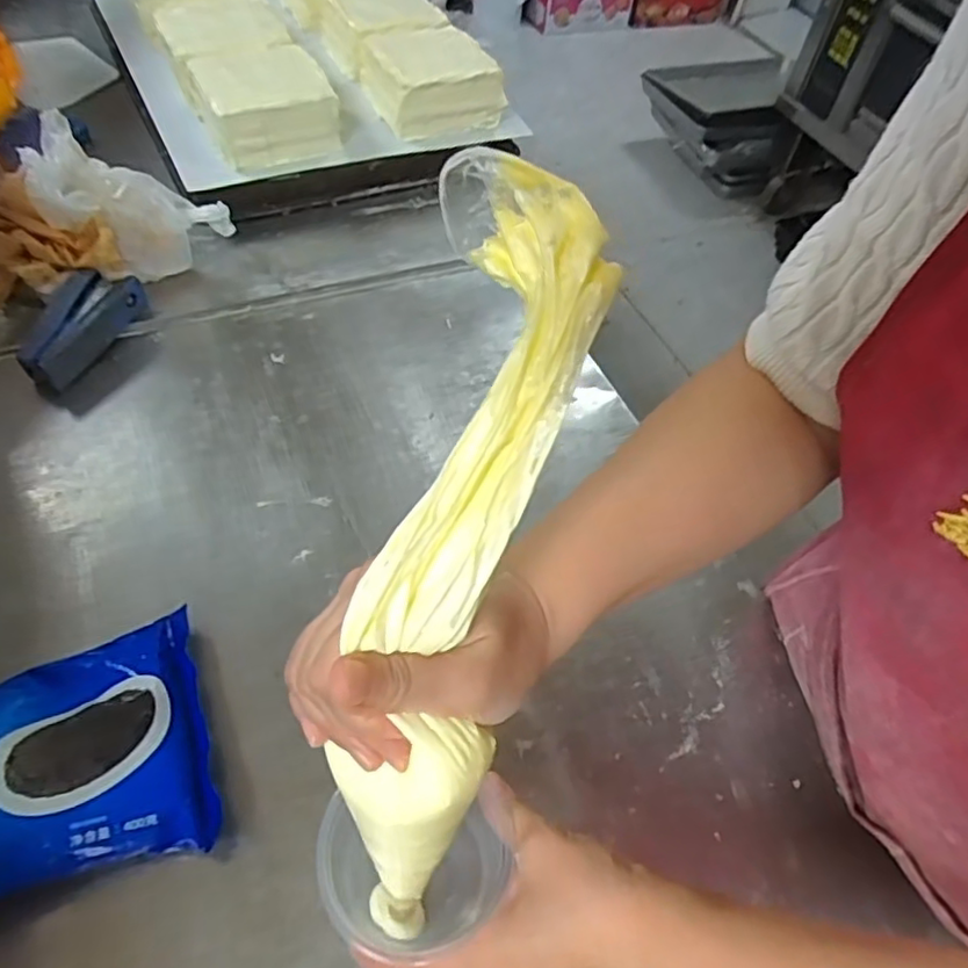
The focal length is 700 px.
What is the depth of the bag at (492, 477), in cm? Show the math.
Opposite edges: (550, 172), (393, 899)
Actual size ≈ 25.9 cm
Size in the image = √((550 − 393)² + (899 − 172)²) = 744 px
Depth = focal length × actual size / size in the image = 700 × 25.9 / 744 = 24.4 cm
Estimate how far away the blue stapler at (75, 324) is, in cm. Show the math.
Opposite edges: (27, 374), (133, 276)
Actual size ≈ 12.7 cm
Size in the image = √((133 − 27)² + (374 − 276)²) = 144 px
Depth = focal length × actual size / size in the image = 700 × 12.7 / 144 = 61.7 cm
